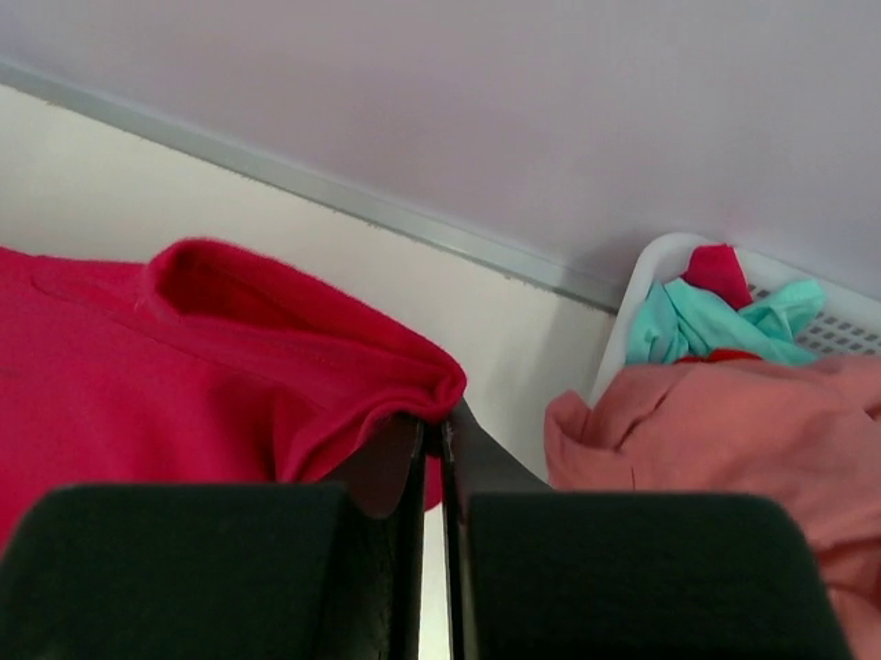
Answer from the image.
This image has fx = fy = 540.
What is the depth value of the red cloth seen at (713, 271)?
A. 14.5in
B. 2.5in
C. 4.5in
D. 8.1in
A.
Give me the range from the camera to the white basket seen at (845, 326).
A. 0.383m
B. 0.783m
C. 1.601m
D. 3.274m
A.
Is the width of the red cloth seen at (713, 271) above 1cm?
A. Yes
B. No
A.
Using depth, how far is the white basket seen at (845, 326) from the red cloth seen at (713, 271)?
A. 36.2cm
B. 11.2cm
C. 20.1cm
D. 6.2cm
B.
